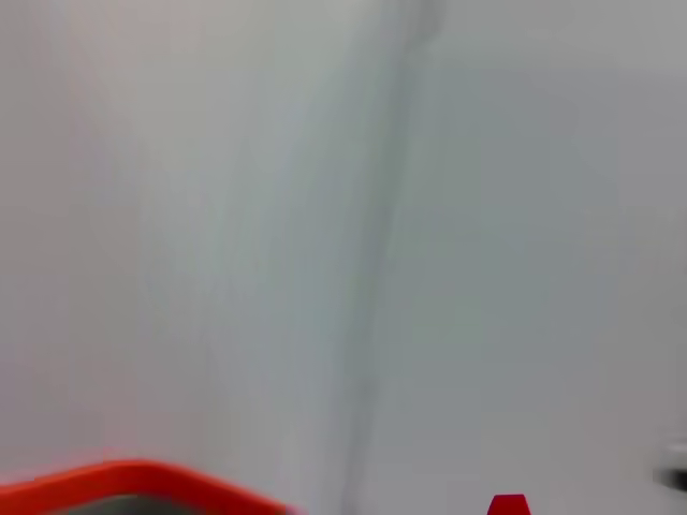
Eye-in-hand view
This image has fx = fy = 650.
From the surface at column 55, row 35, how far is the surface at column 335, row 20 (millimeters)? 306
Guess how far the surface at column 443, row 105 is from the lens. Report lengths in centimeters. 87.4
